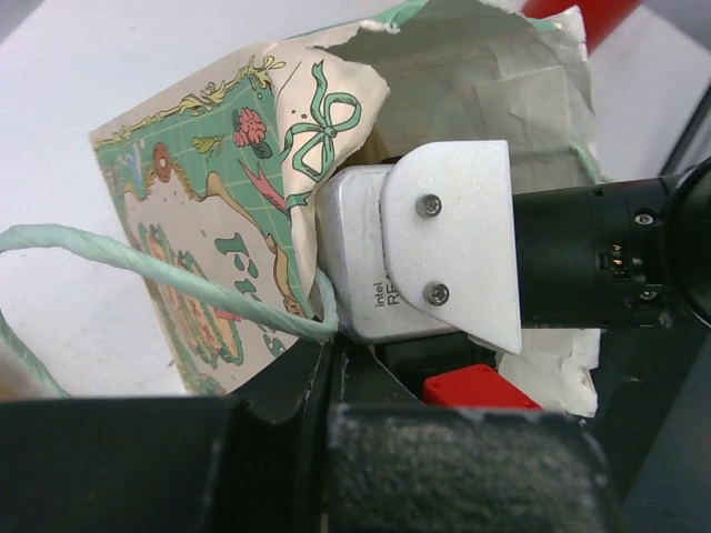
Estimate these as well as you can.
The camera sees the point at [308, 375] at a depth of 8.9 centimetres.
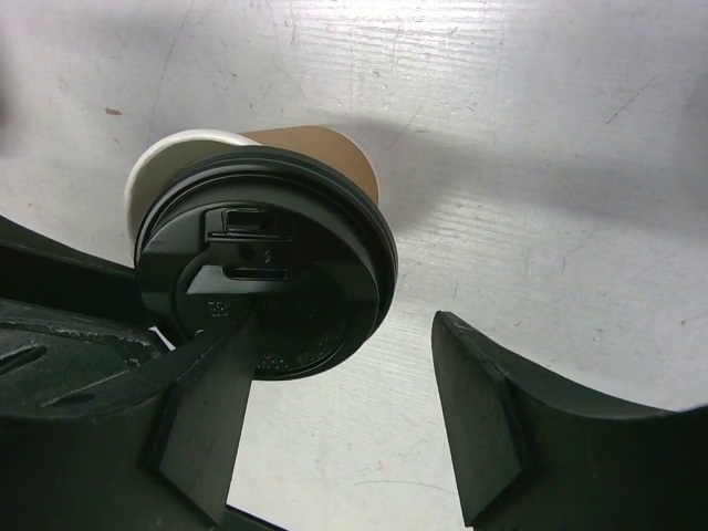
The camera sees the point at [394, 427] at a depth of 28.6 centimetres.
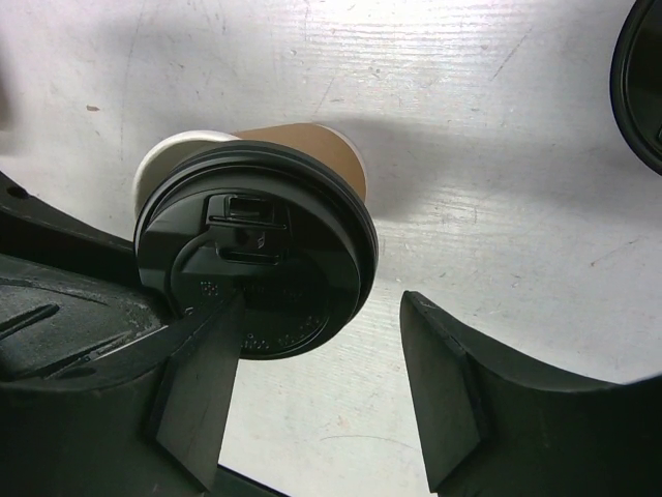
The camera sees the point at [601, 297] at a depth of 19.4 centimetres.
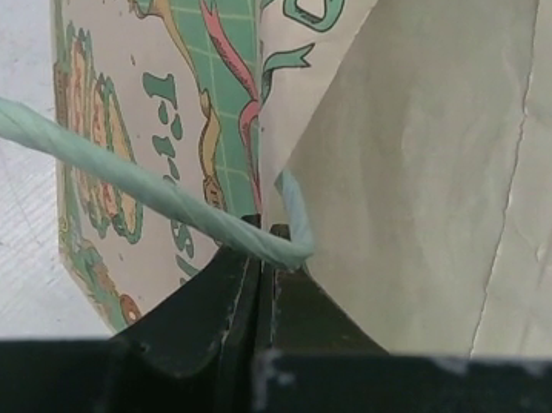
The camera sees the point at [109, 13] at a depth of 20.4 centimetres.
